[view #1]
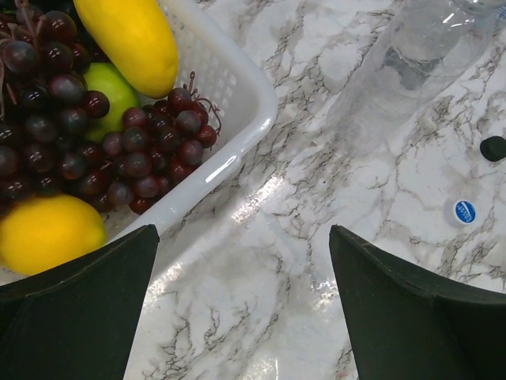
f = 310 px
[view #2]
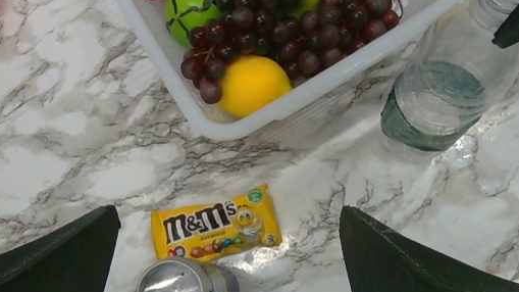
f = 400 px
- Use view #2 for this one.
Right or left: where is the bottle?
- Right.
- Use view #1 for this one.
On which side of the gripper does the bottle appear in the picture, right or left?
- Right.
